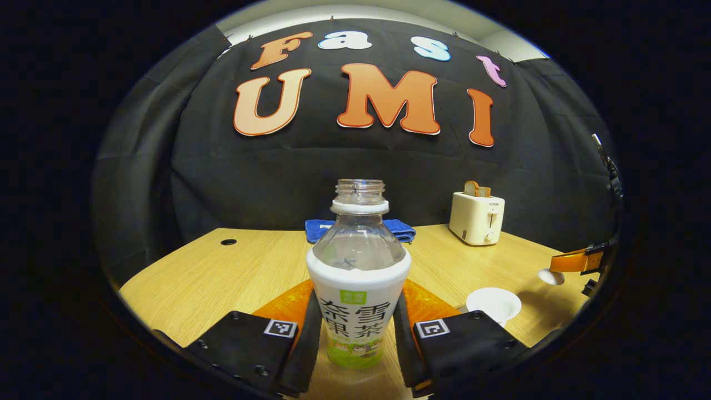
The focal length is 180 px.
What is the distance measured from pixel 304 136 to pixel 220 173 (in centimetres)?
35.3

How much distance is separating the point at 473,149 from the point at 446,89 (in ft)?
1.033

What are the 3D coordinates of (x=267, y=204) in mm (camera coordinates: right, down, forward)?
(-308, 2, 561)

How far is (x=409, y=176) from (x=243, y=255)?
1.965 feet

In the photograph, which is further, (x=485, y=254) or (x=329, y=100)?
(x=329, y=100)

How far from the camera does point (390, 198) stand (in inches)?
24.13

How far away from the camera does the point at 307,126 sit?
521 millimetres

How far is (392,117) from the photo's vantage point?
537 mm

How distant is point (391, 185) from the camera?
60.2 centimetres

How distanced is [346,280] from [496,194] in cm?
88.9

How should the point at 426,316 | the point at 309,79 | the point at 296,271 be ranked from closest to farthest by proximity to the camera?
the point at 426,316 → the point at 296,271 → the point at 309,79

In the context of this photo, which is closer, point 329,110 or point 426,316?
point 426,316

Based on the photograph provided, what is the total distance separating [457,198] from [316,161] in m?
0.510

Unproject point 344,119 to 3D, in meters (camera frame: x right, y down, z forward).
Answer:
(-0.041, -0.316, 0.527)

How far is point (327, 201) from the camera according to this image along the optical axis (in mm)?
590

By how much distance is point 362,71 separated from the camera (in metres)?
0.484

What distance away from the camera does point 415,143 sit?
1.870ft

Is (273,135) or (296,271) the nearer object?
(296,271)

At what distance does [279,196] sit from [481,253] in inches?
26.39

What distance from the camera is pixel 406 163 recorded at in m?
0.588

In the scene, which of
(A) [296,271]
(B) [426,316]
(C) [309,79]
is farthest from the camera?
(C) [309,79]

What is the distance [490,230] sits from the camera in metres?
0.430

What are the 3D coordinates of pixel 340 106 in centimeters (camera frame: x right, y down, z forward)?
(-5.3, -37.5, 51.8)
